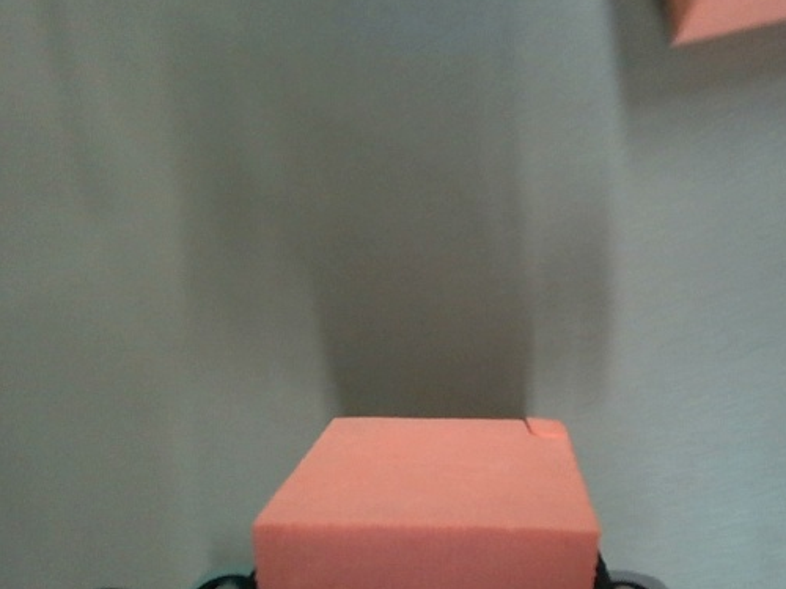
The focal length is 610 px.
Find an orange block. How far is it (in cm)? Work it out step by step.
Position in the image: (429, 547)
Edge pixels: (255, 556), (596, 556)
Apparent size = 596 - 255 = 341 px
Real size: about 6.1 cm
Distance from the camera = focal length * real size / apparent size = 610 * 6.1 / 341 = 10.9 cm
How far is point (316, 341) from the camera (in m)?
0.218
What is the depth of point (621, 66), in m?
0.189
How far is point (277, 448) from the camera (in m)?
0.226
